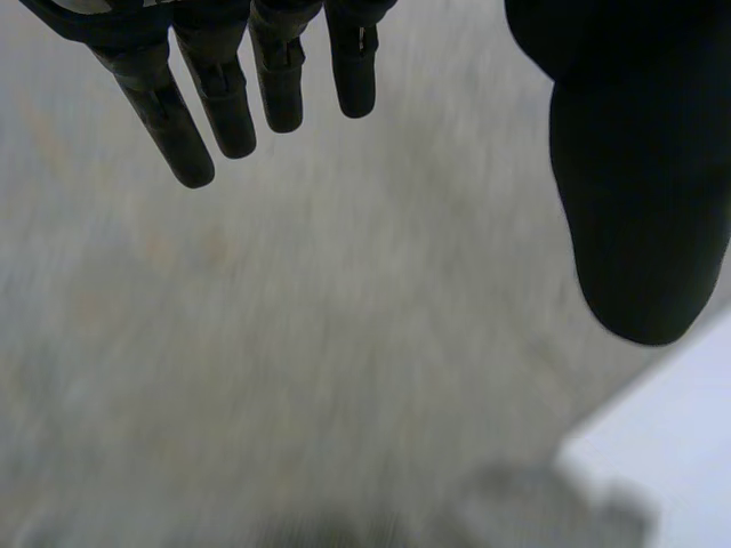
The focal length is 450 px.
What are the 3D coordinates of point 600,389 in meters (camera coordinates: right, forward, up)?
(0.298, 0.569, -0.143)

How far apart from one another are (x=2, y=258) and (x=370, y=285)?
1.250ft

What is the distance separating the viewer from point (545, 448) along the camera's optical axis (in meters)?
0.53

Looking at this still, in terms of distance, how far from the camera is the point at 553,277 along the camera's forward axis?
576mm

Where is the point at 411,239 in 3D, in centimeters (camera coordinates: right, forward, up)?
(5.4, 54.3, 4.7)

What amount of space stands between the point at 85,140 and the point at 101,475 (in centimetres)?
34.9

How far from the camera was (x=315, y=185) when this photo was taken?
527mm

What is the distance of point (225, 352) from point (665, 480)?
0.43 meters

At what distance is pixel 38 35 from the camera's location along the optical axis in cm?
48.6

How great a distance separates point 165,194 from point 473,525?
1.672 feet

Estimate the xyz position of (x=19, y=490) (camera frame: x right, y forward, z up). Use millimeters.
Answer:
(-332, 427, -204)

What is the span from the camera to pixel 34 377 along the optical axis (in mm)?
441

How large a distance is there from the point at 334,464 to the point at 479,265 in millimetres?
289

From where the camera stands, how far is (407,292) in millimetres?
533

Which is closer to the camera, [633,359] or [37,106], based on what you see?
[37,106]

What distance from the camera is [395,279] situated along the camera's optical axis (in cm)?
53.2

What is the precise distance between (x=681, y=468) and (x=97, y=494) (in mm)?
547

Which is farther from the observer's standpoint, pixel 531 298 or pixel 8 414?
pixel 531 298

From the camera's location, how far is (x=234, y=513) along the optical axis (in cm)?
46.2

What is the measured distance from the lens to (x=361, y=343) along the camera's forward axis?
0.51 meters

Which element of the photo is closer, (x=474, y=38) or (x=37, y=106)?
(x=37, y=106)
